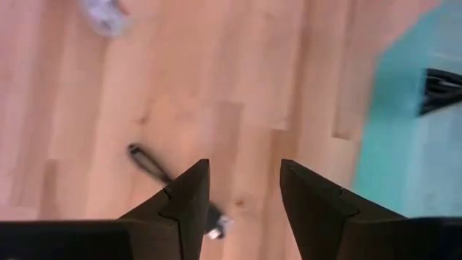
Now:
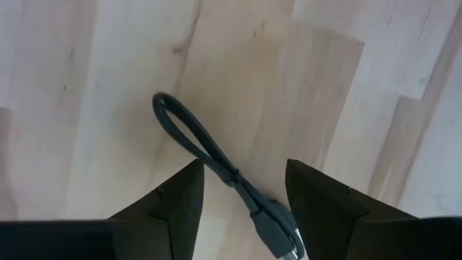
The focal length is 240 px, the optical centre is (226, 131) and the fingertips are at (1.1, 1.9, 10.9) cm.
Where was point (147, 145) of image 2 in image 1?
[128, 177]
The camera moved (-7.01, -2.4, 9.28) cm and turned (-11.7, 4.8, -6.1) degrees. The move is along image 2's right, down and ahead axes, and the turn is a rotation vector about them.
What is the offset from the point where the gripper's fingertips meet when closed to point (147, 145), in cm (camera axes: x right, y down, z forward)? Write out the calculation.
Same point in image 1: (128, 177)
Lens distortion: small
Without the rotation = (128, 177) rotated by (11.7, -4.8, 6.1) degrees = (103, 116)
Parallax in x = 103 - 147 = -44 px
Pixels from centre = 103 - 226 = -123 px
Depth = (focal length × move right - pixels from centre × move ahead) / parallax = (240 × (-7.01) - (-123) × 9.28) / (-44) = (-1682.4 - (-1141.44)) / (-44) = -540.96 / (-44) = 12.3 cm
Right of the camera = (x - centre x) × depth / focal length = (147 - 226) × 12.3 / 240 = -4.0 cm
Down from the camera = (y - centre y) × depth / focal length = (145 - 131) × 12.3 / 240 = 0.7 cm
Offset = (right, down, depth) - fingertips = (-4.0, 0.7, 12.3) - (1.1, 1.9, 10.9) = (-5.1, -1.2, 1.4) cm
If I closed now, would that point be between the fingertips? no
